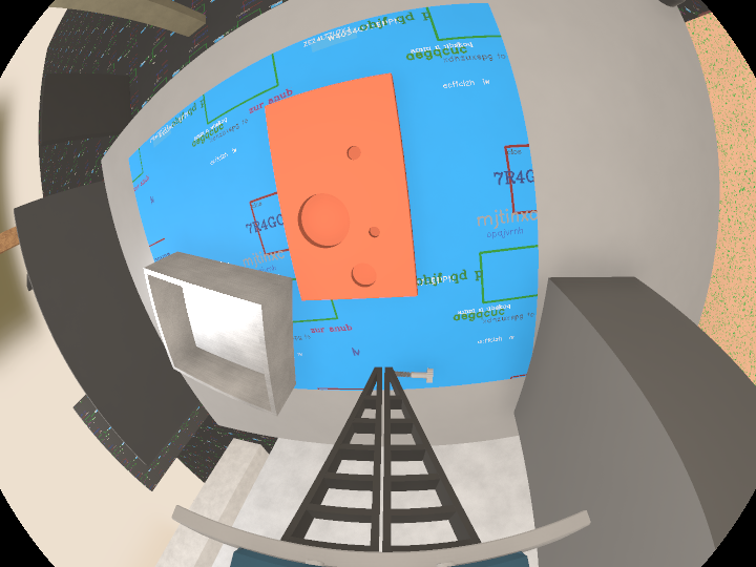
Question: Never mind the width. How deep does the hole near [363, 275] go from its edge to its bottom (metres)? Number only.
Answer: 0.005

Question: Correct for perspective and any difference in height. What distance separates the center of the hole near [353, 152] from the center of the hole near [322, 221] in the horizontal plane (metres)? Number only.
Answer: 0.058

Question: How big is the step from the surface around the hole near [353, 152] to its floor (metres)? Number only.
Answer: 0.004

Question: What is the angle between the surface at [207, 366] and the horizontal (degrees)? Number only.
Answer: 90

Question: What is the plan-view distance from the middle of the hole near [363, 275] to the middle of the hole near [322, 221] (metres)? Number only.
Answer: 0.054

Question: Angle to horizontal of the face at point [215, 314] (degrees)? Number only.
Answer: 0

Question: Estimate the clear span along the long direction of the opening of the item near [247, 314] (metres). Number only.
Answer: 0.151

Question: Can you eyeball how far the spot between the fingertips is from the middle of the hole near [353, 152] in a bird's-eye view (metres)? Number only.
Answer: 0.111

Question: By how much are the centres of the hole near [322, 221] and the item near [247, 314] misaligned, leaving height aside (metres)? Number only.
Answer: 0.171

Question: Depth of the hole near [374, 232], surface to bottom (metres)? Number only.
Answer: 0.005

